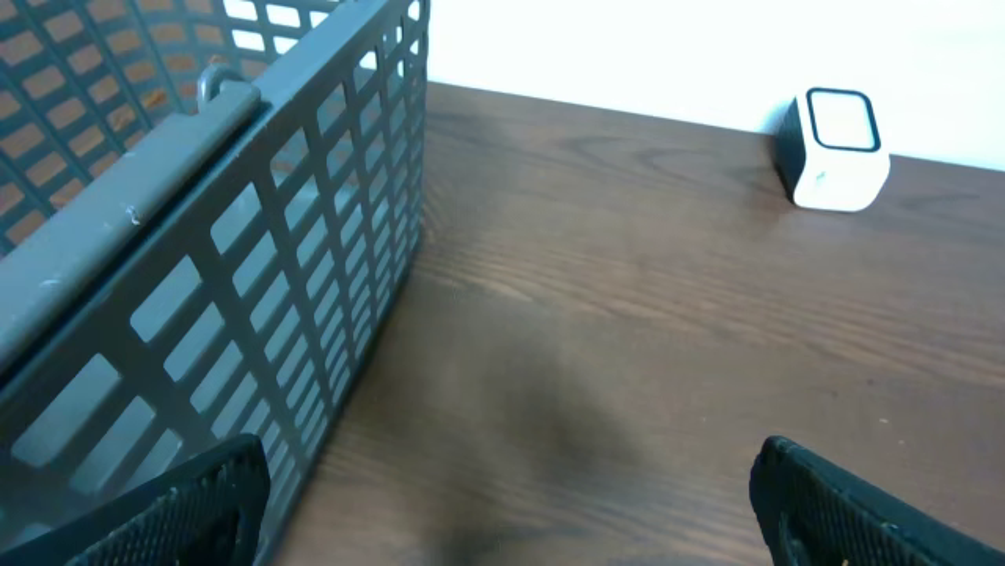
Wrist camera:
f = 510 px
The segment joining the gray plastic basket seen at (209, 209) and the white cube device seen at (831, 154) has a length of 22.7 inches.
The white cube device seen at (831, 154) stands 3.3 inches high.
